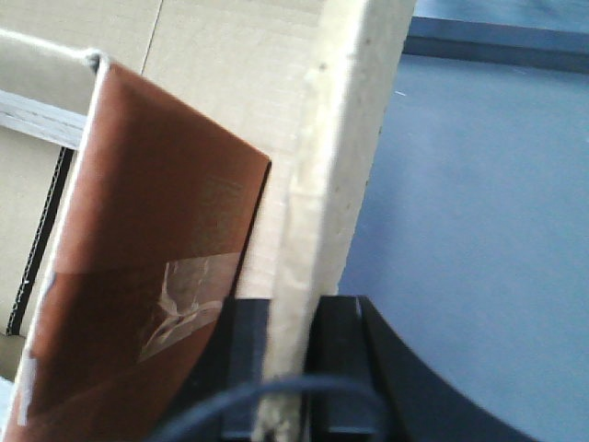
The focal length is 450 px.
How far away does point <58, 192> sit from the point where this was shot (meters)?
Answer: 0.287
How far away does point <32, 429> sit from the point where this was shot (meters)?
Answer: 0.113
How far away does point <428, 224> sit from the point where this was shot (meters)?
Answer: 0.600
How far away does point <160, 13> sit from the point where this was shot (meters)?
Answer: 0.296
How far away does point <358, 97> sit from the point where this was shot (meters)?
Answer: 0.099
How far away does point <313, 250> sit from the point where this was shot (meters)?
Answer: 0.088
